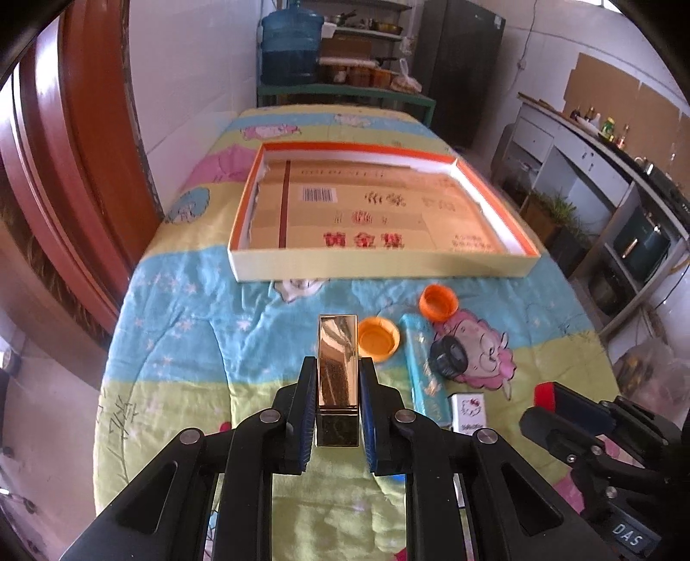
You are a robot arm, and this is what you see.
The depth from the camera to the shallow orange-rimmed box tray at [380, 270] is 21.2 cm.
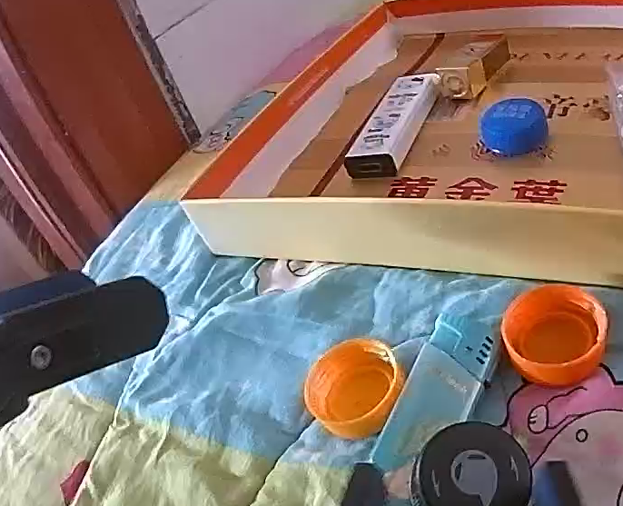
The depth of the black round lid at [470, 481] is 11.8 cm.
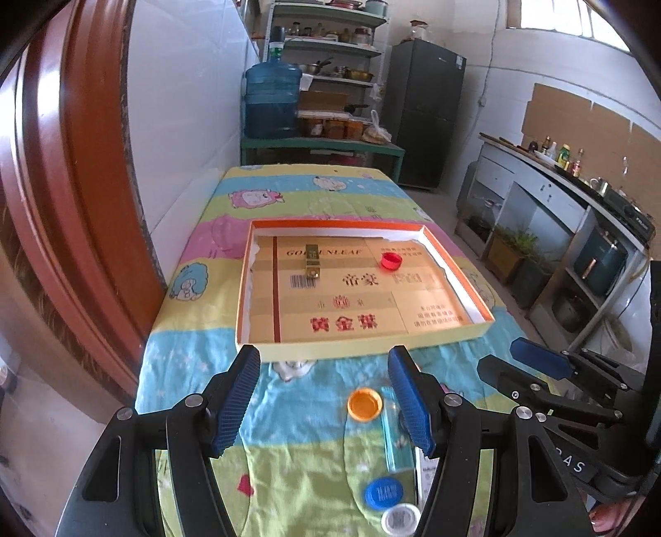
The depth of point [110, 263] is 17.9 cm.
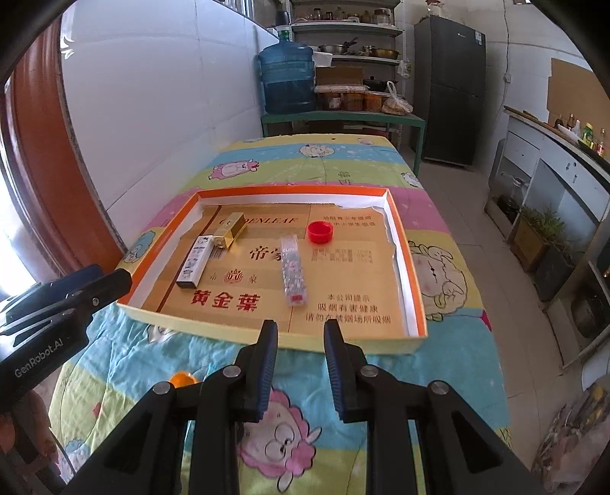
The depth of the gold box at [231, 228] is 27.9 cm.
